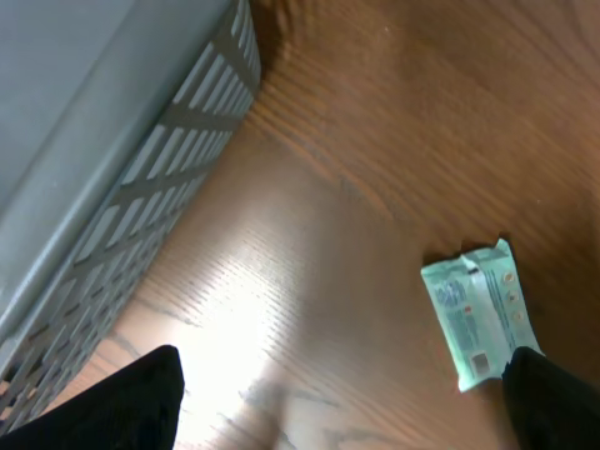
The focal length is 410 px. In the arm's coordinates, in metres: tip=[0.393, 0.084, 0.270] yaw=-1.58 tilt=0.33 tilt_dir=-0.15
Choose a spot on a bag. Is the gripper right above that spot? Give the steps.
Bag: pixel (476, 311)
Spot straight below the gripper: (324, 221)
Offset right in the image ≈ 0.139 m
Offset up in the image ≈ -0.081 m
Image right, in the arm's axes = (cos(yaw), sin(yaw)) = (cos(-1.58), sin(-1.58)) = (-0.009, -1.000)
Image up, in the arm's axes = (-sin(yaw), cos(yaw)) = (1.000, -0.009)
Move = offset right · image right + offset up · image up = 0.139 · (-0.009, -1.000) + (-0.081) · (1.000, -0.009) = (-0.082, -0.138) m
Goal = tip + move = (0.393, 0.084) + (-0.082, -0.138) = (0.311, -0.054) m
Distance to move = √((-0.082)² + (-0.138)²) = 0.161 m
Lined up (within 0.02 m)? 0.161 ≥ 0.02, so no
